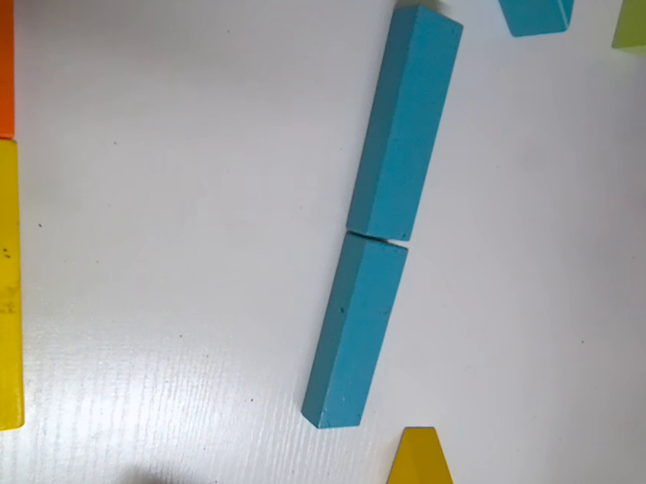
Of point [402, 23] and point [191, 157], the one with the larger depth is point [402, 23].
Depth-wise, point [95, 331] exceeds point [23, 39] by 1.1 inches.
The image puts point [227, 402] at a depth of 8.9 inches.
The 3D distance between point [402, 23] and point [23, 39] comes to 5.9 inches.
The distance between the camera and point [290, 439] comes out to 9.9 inches.
The estimated depth of point [264, 384] from the camera is 9.3 inches.
